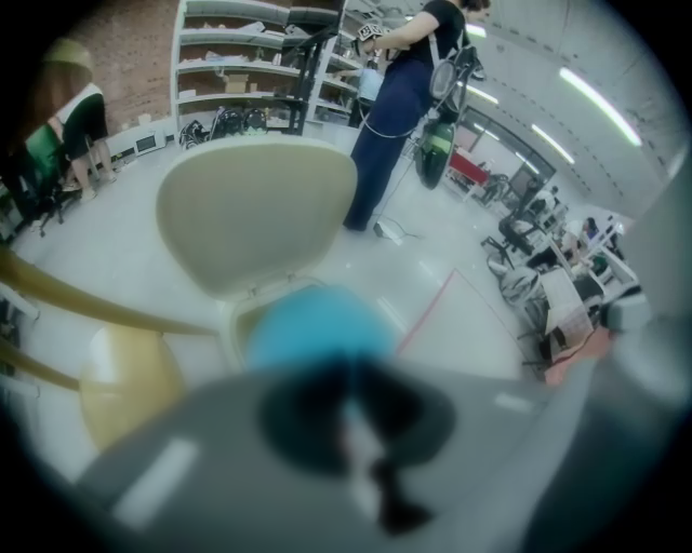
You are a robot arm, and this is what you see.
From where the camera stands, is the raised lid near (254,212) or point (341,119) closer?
The raised lid near (254,212).
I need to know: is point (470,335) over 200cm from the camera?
No.
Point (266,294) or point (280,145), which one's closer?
Point (280,145).
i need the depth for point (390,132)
Approximately 57.7cm.
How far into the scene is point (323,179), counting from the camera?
Approximately 13.2cm.
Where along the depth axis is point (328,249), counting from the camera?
Approximately 25.8cm.
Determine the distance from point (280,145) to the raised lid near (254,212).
Approximately 6.0cm.
